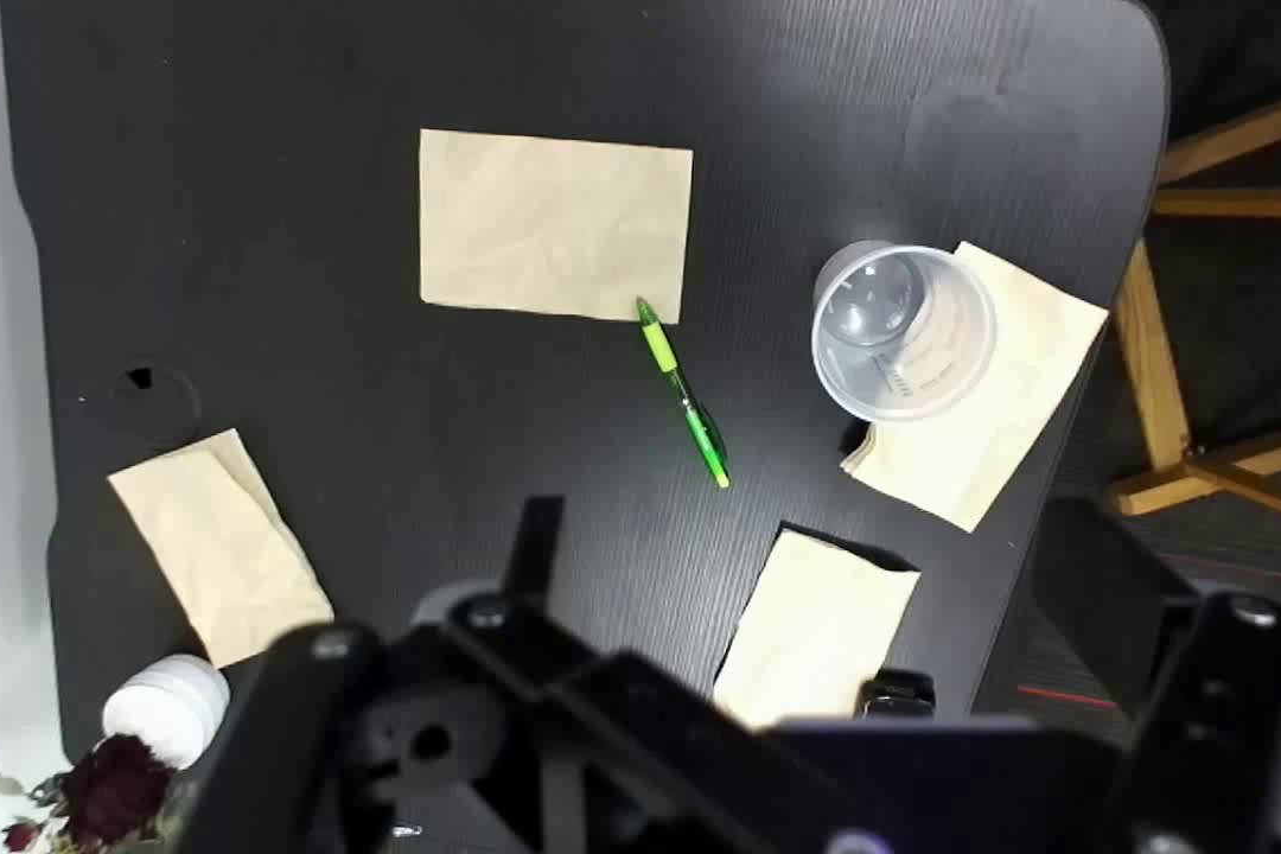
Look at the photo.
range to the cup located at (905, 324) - 22.0 inches
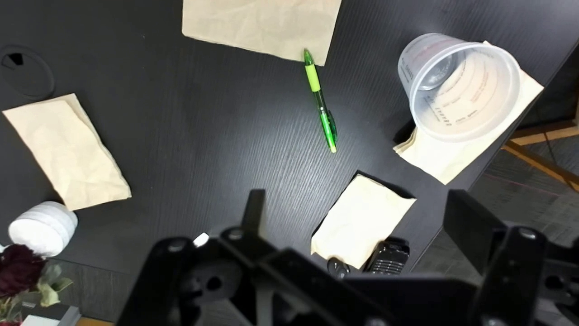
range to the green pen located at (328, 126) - 16.9 inches
